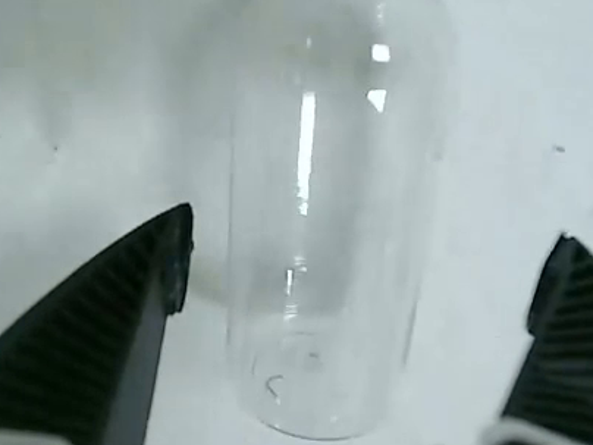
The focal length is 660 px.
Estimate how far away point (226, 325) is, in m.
0.179
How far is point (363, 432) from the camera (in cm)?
19.3
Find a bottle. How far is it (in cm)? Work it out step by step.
Location: (342, 74)
Opposite edges: (232, 148), (435, 165)
Size in the image = √((435 − 232)² + (165 − 148)²) = 204 px
Actual size ≈ 5.0 cm
Depth = focal length × actual size / size in the image = 660 × 5.0 / 204 = 16.2 cm
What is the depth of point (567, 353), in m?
0.094
